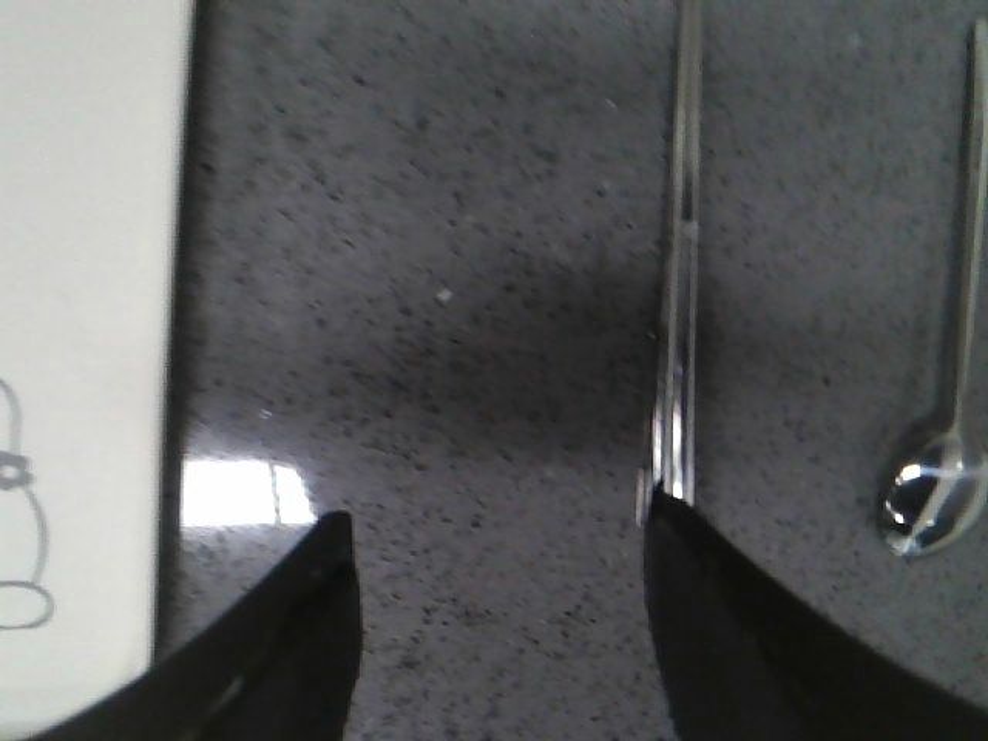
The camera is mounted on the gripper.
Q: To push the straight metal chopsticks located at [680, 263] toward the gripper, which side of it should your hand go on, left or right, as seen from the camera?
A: right
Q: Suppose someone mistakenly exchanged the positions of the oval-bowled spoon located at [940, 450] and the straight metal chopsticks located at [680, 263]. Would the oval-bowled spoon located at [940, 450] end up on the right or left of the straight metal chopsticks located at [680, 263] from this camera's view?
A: left
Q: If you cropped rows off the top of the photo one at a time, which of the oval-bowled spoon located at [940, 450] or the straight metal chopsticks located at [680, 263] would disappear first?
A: the straight metal chopsticks
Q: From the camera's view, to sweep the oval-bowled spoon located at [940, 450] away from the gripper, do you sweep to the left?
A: no
